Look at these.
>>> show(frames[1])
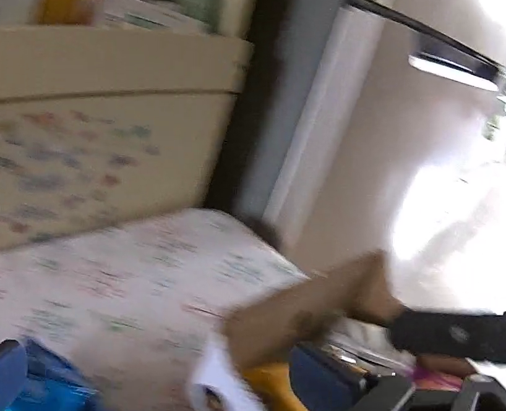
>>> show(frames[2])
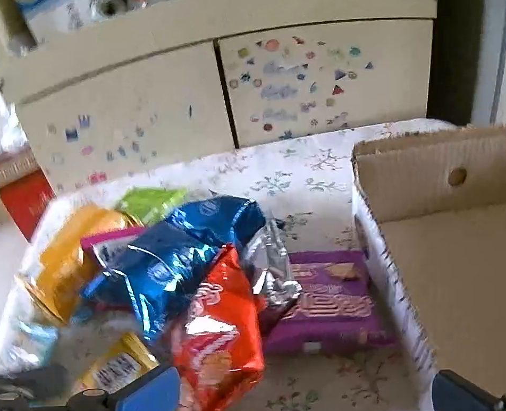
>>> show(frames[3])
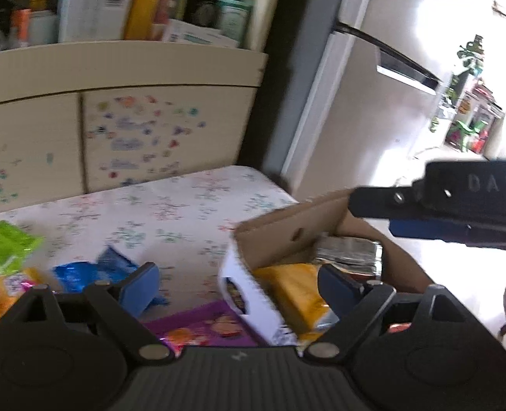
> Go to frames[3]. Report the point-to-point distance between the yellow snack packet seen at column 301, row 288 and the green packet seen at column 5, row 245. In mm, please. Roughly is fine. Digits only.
318
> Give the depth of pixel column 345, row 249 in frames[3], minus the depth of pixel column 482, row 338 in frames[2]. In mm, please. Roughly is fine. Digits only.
95
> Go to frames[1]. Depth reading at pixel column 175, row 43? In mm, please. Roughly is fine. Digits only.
396
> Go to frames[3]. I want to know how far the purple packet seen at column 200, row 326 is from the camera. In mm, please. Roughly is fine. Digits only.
231
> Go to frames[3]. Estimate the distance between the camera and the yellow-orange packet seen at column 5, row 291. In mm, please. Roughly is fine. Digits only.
189
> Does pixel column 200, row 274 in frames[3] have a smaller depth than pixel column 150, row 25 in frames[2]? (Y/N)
Y
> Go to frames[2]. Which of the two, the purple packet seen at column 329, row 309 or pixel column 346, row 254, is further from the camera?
pixel column 346, row 254
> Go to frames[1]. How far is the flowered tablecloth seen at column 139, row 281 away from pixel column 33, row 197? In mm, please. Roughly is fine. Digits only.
124
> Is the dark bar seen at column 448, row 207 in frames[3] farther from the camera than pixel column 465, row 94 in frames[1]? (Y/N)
N
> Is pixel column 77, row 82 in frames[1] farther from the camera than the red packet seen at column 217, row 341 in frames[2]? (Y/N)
Y
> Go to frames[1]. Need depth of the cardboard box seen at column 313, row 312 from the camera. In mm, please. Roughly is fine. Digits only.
360
